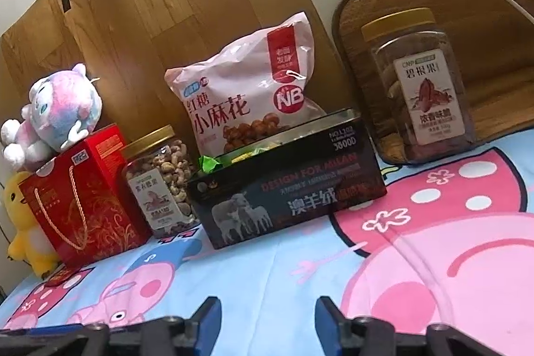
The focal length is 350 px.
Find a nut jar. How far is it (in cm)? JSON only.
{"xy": [158, 170], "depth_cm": 47.1}
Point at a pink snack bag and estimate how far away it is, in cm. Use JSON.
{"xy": [242, 95], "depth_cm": 45.9}
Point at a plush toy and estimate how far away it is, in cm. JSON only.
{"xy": [65, 101], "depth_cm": 47.0}
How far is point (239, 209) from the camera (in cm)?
36.5
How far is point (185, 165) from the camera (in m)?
0.51
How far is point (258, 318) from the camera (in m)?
0.24
